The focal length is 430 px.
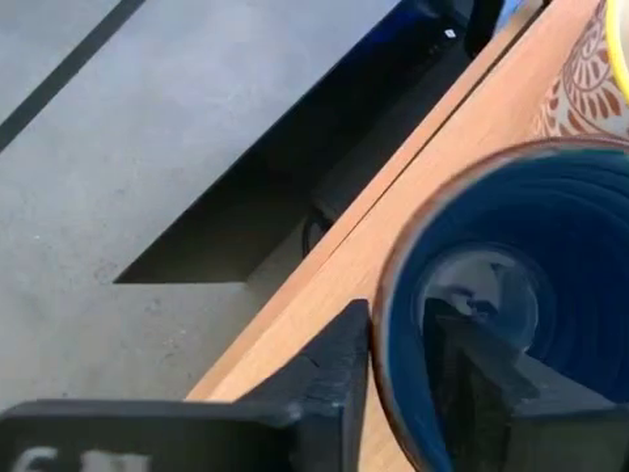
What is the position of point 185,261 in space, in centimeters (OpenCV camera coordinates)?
(-18.5, 3.7, 63.4)

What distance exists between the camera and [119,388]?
1.13 metres

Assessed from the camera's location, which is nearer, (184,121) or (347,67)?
(347,67)

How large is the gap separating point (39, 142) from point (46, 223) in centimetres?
24.9

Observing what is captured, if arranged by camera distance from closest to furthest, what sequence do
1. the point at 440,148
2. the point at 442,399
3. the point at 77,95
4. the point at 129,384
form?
the point at 442,399
the point at 440,148
the point at 129,384
the point at 77,95

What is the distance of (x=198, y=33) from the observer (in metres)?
1.30

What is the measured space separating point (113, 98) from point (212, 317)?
2.351ft

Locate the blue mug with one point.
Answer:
(586, 287)

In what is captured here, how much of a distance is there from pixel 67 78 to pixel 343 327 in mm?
1532

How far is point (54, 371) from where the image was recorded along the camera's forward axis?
3.817 ft

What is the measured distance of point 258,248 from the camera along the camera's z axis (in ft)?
2.92

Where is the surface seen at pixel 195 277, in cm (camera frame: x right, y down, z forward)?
(-19.5, 6.9, 72.6)

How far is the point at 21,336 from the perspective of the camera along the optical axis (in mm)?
1197

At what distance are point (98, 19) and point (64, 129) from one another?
365mm

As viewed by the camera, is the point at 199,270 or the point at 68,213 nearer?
the point at 199,270

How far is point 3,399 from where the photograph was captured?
1.17m

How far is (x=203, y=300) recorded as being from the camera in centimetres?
113.0

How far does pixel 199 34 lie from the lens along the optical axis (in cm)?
129.9
